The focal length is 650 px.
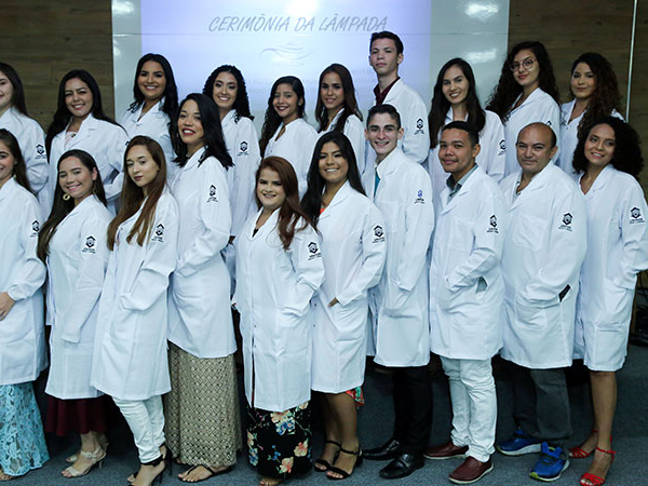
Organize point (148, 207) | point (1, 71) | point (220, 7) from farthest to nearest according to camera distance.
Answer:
point (220, 7) → point (1, 71) → point (148, 207)

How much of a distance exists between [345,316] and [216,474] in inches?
36.9

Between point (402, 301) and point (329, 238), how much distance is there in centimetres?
43

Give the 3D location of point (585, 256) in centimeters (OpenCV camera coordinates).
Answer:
(114, 6, 292)

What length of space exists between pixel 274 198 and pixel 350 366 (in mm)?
787

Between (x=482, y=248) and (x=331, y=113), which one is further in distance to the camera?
(x=331, y=113)

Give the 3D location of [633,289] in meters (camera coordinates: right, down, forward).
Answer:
(1.33, 0.20, 2.88)

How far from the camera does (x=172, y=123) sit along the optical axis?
10.3 ft

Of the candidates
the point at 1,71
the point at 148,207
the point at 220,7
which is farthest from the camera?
the point at 220,7

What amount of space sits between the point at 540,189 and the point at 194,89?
3.03 m

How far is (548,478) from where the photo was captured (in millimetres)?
2908

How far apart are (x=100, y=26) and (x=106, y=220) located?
2832 millimetres

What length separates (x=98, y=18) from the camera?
4957mm

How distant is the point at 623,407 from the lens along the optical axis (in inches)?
135

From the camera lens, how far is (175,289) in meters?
2.78

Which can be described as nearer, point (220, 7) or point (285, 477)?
point (285, 477)

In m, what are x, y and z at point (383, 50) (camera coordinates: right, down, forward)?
(0.32, -1.02, 3.48)

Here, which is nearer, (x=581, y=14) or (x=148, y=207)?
(x=148, y=207)

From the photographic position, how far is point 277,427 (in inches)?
109

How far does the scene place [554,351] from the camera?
285cm

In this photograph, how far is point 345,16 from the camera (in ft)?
16.2

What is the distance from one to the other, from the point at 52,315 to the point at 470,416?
193 centimetres

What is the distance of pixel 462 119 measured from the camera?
3446mm
